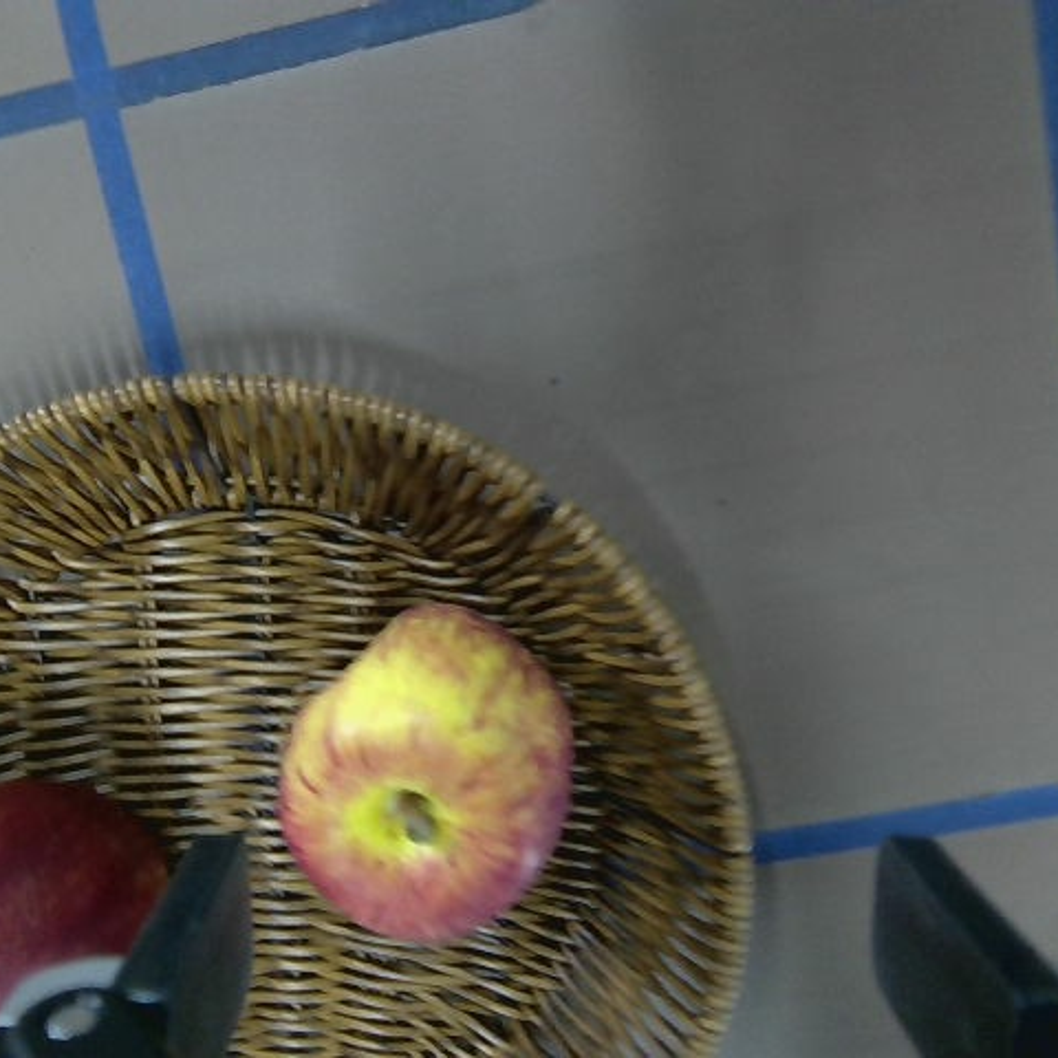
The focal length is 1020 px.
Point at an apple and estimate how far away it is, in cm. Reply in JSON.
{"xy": [428, 770], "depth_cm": 21.5}
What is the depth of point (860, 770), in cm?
28.6
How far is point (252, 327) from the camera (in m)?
0.27
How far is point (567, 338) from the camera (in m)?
0.27
